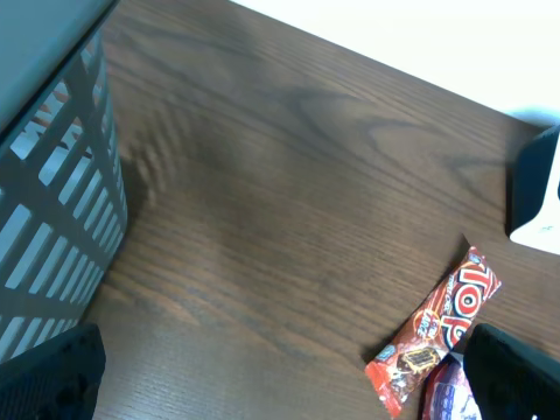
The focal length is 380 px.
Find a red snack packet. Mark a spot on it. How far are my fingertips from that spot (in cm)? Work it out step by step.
Where the fingertips would meet: at (280, 344), depth ≈ 9.5 cm
Red snack packet: at (438, 324), depth ≈ 34.7 cm
Ahead = object depth - fingertip depth = 34.7 - 9.5 = 25.2 cm
Right of the fingertips ≈ 14.3 cm
Down from the fingertips ≈ 7.1 cm
Straight-line distance = sqrt(ahead^2 + right^2 + down^2) = sqrt(25.2^2 + 14.3^2 + 7.1^2) = 29.8 cm
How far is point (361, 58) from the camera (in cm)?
45.3
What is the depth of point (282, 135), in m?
0.40
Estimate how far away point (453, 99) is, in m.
0.46
